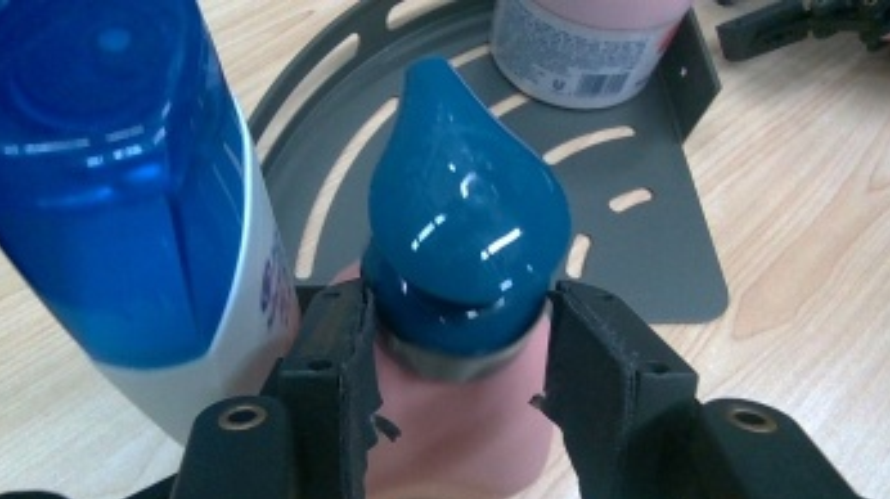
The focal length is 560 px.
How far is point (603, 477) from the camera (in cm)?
8.5
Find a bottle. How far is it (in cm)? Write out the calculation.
Pixel: (577, 47)
Edges: (492, 54), (662, 54)
Apparent size = 662 - 492 = 170 px
True size: about 8.5 cm
Depth = focal length * true size / apparent size = 560 * 8.5 / 170 = 28.0 cm
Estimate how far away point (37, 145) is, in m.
0.068
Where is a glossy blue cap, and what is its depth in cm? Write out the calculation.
Pixel: (469, 214)
Edges: (370, 184), (564, 246)
Apparent size = sqrt((564 - 370)^2 + (246 - 184)^2) = 204 px
True size: about 3.3 cm
Depth = focal length * true size / apparent size = 560 * 3.3 / 204 = 9.1 cm
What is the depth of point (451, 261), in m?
0.087
